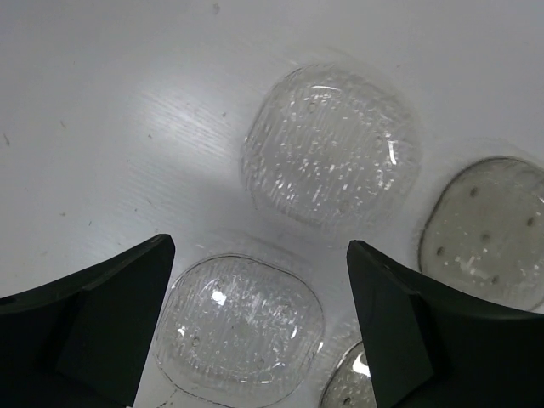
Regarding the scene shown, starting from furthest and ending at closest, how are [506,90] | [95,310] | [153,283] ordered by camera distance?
[506,90]
[153,283]
[95,310]

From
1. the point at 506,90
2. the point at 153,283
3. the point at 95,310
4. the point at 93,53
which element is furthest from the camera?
the point at 506,90

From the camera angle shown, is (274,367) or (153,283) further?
(274,367)

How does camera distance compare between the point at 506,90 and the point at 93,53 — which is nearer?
the point at 93,53

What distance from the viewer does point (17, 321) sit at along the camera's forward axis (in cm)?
6.0

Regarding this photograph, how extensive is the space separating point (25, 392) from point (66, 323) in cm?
1.4

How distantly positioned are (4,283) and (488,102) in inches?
17.87

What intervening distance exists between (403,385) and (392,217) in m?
0.23

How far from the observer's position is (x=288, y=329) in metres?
0.31

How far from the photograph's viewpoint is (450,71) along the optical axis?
28.3 centimetres

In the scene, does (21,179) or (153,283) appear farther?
(21,179)

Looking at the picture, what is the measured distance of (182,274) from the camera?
11.67 inches

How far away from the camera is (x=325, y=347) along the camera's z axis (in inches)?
12.53

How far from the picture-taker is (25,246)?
0.940 ft

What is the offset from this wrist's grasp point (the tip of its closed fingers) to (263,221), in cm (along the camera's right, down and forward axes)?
(-0.1, -0.4, 14.6)

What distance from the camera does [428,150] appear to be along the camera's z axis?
29.3cm

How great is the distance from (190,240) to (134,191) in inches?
2.50

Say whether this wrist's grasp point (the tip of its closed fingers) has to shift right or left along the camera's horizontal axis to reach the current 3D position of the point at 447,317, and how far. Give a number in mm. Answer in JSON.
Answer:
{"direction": "right", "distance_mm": 41}

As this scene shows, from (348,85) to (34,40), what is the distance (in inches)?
9.98

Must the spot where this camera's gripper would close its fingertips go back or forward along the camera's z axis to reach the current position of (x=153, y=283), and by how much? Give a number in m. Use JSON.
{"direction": "back", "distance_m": 0.022}

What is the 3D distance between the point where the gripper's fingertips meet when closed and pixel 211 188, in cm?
14.9

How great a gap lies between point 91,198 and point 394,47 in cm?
28.6

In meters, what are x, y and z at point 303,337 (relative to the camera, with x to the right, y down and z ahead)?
(0.030, 0.123, 0.315)

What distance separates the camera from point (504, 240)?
0.31m

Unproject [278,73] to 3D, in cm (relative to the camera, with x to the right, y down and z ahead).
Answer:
(0.5, -11.0, 27.5)

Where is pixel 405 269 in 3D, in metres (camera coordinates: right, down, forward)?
(0.042, 0.020, 0.105)

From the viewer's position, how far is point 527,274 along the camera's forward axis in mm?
318
